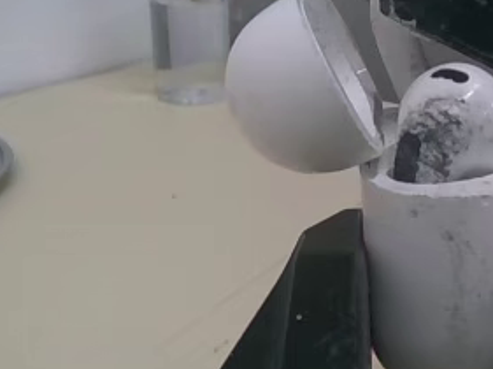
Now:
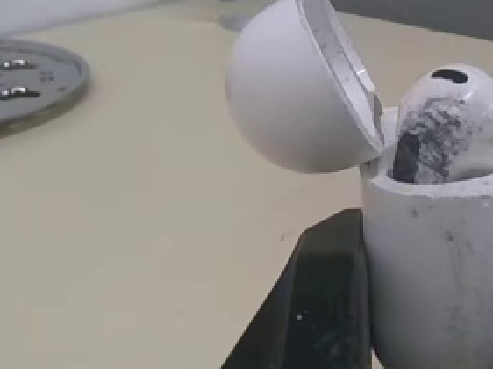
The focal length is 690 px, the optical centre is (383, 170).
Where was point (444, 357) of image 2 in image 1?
on the gripper
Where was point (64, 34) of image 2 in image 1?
out of view
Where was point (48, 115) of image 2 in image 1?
out of view
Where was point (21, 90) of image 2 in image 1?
out of view
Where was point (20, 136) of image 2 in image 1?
out of view
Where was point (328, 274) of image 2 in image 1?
on the gripper
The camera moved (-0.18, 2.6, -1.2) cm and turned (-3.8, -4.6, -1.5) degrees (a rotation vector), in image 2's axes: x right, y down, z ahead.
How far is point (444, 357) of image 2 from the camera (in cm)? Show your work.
Same point in image 1: it moves with the camera, so can't triangulate
Estimated depth ≈ 7.9 cm
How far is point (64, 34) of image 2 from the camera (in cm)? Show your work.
Same point in image 1: out of view, so can't triangulate
Estimated depth ≈ 64.8 cm
